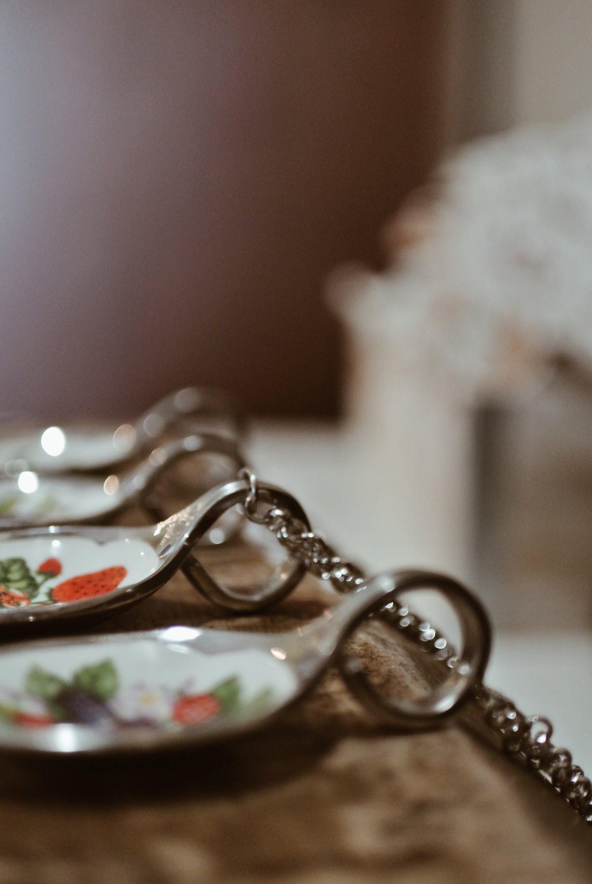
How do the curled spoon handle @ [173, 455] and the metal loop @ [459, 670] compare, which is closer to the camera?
the metal loop
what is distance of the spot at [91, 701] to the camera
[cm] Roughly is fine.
15 centimeters
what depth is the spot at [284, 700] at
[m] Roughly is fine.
0.15 meters
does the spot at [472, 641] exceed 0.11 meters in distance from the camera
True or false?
true
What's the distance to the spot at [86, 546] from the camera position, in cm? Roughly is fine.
19 centimeters
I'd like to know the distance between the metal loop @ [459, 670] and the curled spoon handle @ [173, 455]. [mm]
90 millimeters
